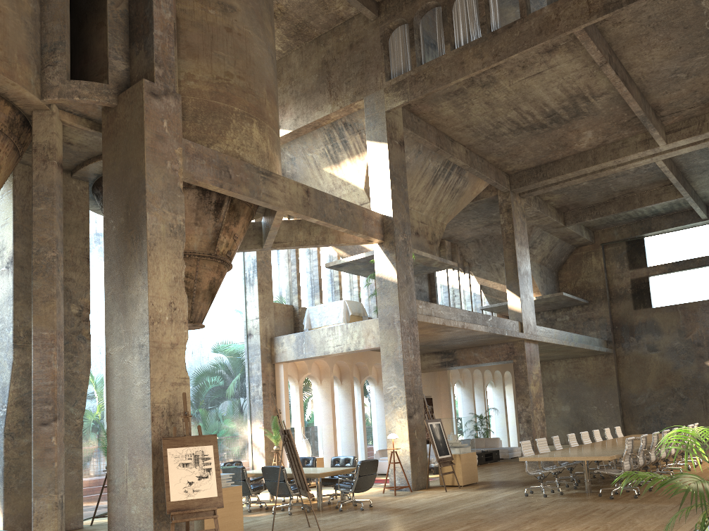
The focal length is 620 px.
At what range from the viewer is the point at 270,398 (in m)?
16.5

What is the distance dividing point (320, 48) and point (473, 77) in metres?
4.24

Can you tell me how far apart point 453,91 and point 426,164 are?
310 centimetres

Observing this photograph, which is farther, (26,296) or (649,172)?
(649,172)

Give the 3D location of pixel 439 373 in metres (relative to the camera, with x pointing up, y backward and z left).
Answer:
(-4.20, -23.73, -3.32)

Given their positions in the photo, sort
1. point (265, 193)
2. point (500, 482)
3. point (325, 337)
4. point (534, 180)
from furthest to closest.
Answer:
point (534, 180) → point (325, 337) → point (500, 482) → point (265, 193)

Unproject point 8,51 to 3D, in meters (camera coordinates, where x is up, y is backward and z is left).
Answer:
(2.79, -8.62, 4.57)

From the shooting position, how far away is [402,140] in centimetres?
1552

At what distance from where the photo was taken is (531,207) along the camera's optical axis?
2268 centimetres

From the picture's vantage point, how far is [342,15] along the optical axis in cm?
1626

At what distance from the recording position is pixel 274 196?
1188 centimetres

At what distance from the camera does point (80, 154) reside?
1099 centimetres

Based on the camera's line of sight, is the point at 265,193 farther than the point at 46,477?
Yes

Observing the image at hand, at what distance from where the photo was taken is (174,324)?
842 centimetres

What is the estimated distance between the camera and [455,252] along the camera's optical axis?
2645 centimetres

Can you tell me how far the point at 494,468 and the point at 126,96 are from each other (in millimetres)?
13592

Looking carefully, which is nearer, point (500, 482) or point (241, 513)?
point (241, 513)

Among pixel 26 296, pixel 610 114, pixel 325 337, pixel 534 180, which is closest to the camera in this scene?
pixel 26 296

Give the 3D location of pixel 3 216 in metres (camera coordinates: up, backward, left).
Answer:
(0.83, -10.87, 6.06)

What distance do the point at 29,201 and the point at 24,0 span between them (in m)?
3.28

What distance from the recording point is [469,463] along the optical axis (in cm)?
1363

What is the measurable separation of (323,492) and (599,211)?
53.7 feet

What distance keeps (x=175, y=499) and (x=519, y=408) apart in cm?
1428
